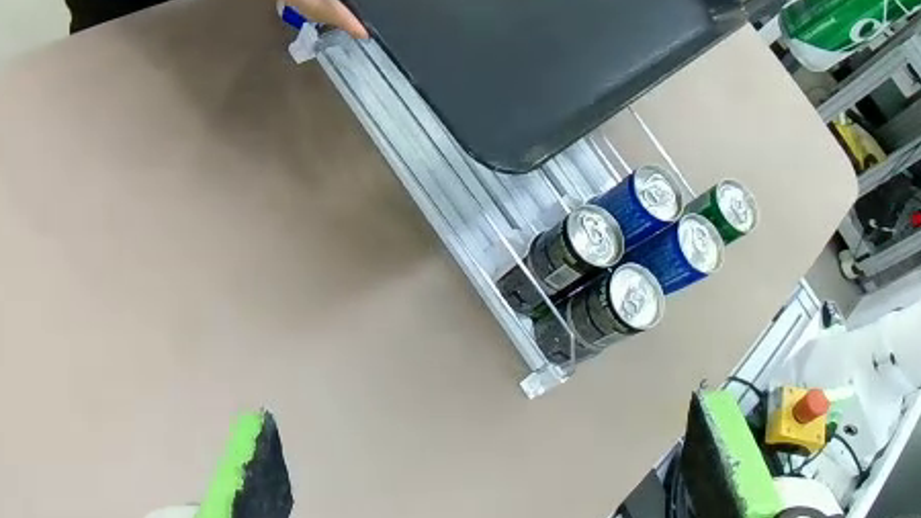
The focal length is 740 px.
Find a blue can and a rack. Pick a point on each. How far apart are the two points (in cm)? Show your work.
Blue can: at (682, 254), depth ≈ 55.9 cm
Rack: at (486, 213), depth ≈ 66.3 cm
Offset in the image plane ≈ 15.1 cm
Depth offset = 66.3 − 55.9 = 10.4 cm
Straight-line distance = √(offset in the image plane² + depth offset²) = √(15.1² + 10.4²) = 18.3 cm
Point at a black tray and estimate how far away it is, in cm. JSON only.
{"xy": [527, 3], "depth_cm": 55.3}
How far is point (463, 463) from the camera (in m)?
0.56
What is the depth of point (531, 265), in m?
0.58
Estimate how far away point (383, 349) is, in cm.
57.7
